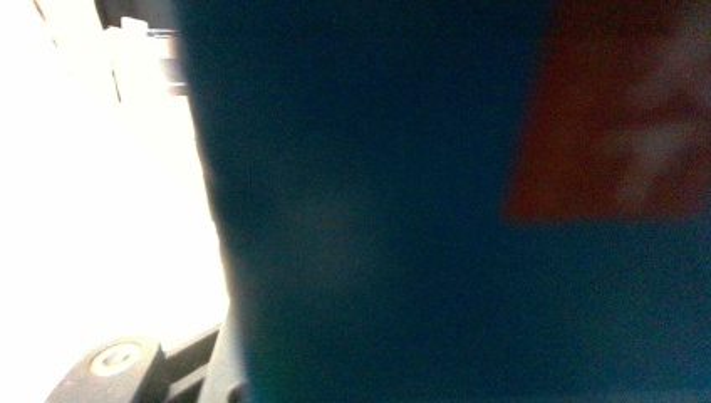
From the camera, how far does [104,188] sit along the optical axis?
0.337 meters

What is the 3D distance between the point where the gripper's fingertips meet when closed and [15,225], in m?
0.326

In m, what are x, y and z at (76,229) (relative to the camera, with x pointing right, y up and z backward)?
(-0.227, -0.022, -0.293)

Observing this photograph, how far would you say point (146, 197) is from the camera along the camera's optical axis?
33.8 centimetres

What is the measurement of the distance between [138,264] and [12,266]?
0.262ft

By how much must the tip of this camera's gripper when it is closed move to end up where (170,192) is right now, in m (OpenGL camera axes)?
(-0.189, 0.017, -0.236)

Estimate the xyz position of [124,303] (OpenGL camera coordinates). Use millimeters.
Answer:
(-160, -70, -251)

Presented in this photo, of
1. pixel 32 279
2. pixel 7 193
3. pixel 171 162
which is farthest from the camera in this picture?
pixel 171 162

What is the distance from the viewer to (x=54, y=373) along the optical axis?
209mm

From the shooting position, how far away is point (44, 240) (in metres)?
0.278

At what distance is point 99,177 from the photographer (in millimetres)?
348

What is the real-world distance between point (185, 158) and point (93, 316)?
199 mm

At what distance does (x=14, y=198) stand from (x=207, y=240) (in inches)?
6.59

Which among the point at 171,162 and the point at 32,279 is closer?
the point at 32,279

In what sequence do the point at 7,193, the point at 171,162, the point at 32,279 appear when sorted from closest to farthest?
1. the point at 32,279
2. the point at 7,193
3. the point at 171,162

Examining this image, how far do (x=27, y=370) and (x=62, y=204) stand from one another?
0.508 feet

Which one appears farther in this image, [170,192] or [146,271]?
[170,192]

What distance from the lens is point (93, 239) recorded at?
11.36 inches

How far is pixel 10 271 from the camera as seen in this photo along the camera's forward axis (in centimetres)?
25.4

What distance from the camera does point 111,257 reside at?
27.8 cm

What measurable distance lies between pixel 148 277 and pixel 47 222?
0.106 m

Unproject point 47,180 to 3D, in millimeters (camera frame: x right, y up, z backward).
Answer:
(-283, 19, -332)

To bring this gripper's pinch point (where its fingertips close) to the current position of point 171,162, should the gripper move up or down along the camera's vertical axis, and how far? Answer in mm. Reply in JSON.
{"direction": "up", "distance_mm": 50}

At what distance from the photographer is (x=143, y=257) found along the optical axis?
28.3 centimetres
